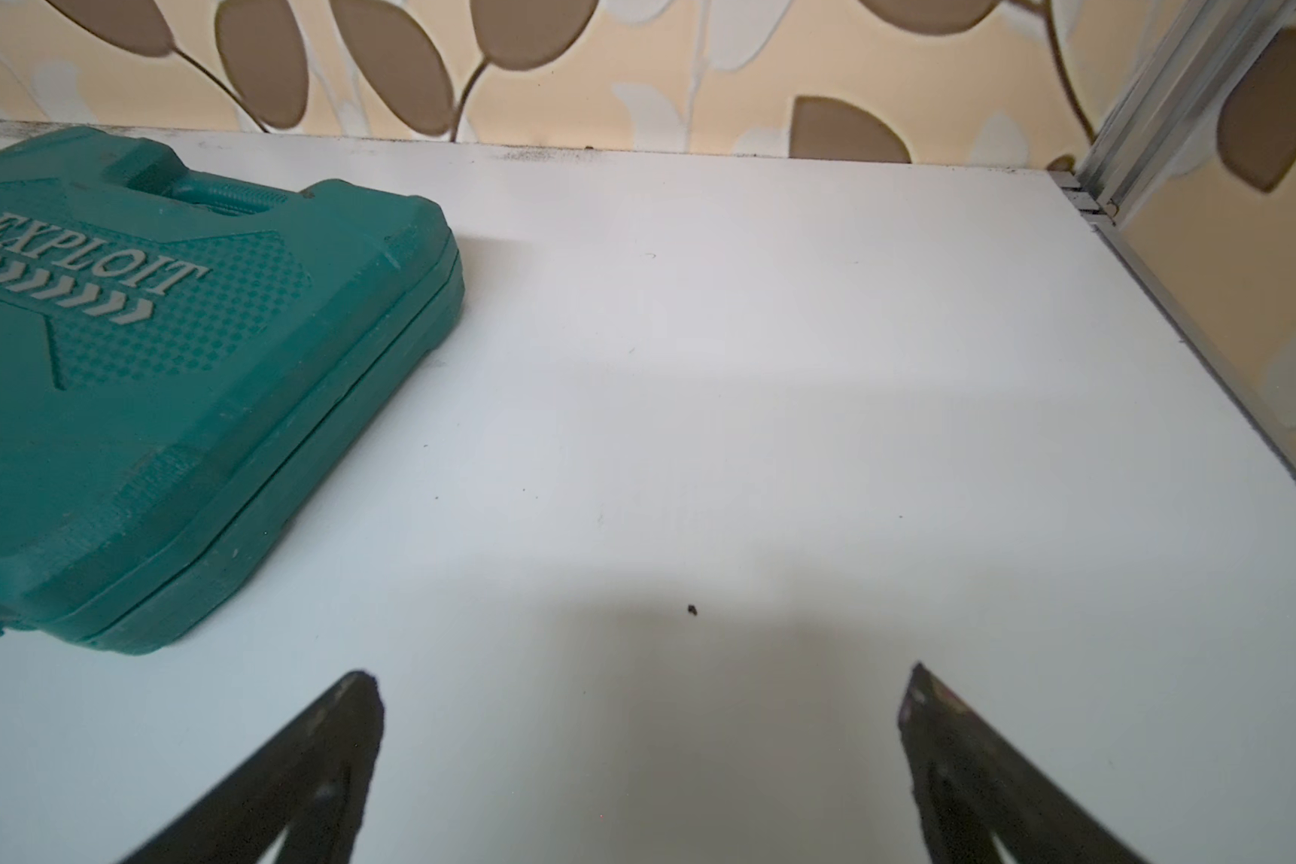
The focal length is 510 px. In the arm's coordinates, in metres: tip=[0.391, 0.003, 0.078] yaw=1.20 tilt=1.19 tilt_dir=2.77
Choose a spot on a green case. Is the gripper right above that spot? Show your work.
Green case: pixel (103, 369)
Where the gripper would land: (642, 774)
Offset right in the image ≈ -0.181 m
Offset up in the image ≈ 0.096 m
Image right, in the arm's axes = (cos(yaw), sin(yaw)) = (cos(1.20), sin(1.20)) = (0.362, 0.932)
Image up, in the arm's axes = (-sin(yaw), cos(yaw)) = (-0.932, 0.362)
Move = offset right × image right + offset up × image up = -0.181 × (0.362, 0.932) + 0.096 × (-0.932, 0.362) = (-0.155, -0.134) m
Goal = tip + move = (0.391, 0.003) + (-0.155, -0.134) = (0.236, -0.131) m
Length of the move = √((-0.155)² + (-0.134)²) = 0.205 m
Lined up (within 0.02 m)? 0.205 ≥ 0.02, so no
